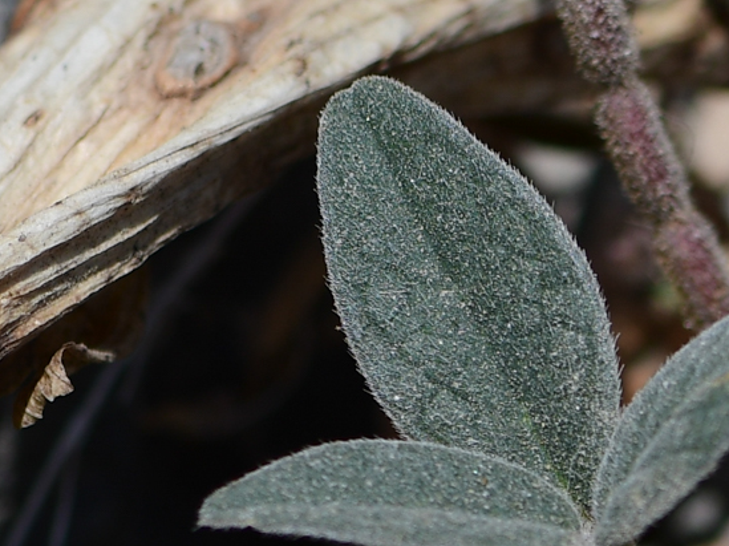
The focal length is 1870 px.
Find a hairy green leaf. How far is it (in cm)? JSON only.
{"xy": [462, 288], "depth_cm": 11.8}
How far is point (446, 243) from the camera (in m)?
0.117
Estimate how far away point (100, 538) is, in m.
0.162
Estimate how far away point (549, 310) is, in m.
0.117
